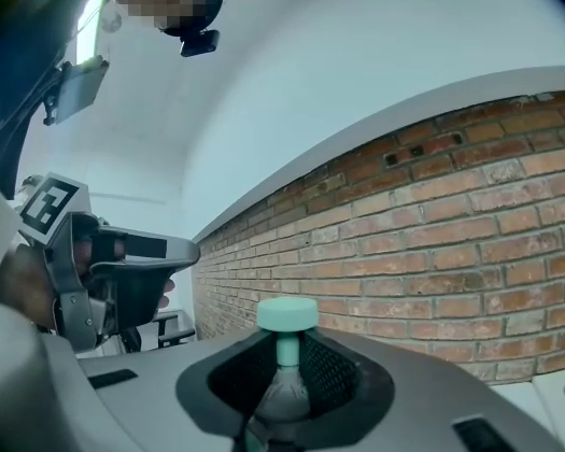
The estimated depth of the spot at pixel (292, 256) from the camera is 0.633 metres.
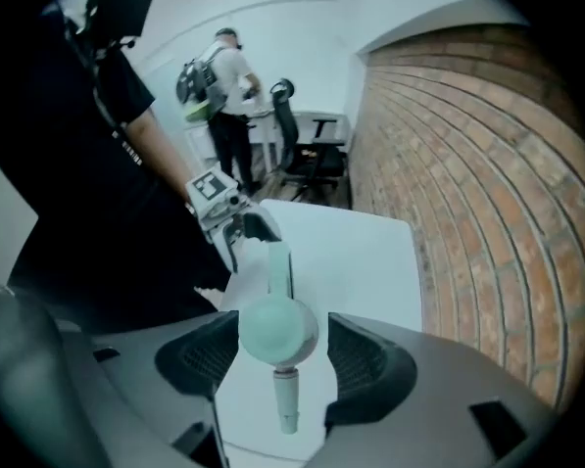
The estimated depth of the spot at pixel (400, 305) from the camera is 0.351 metres.
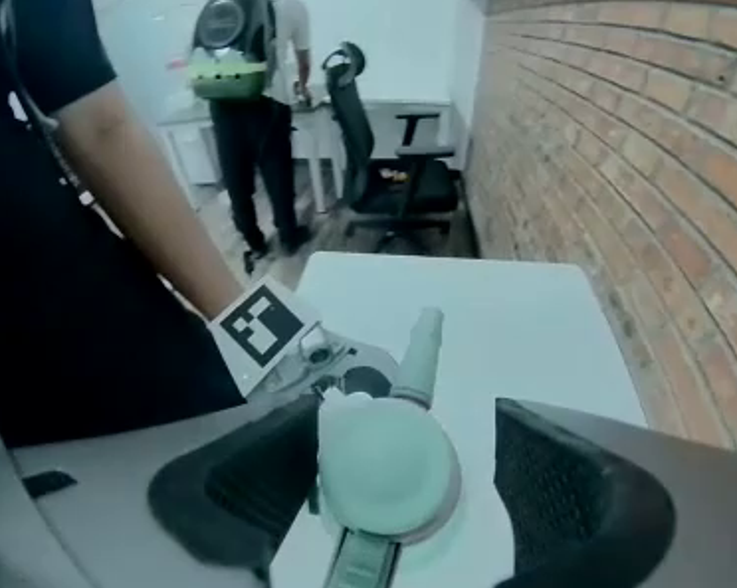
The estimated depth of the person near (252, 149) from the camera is 1.397 metres.
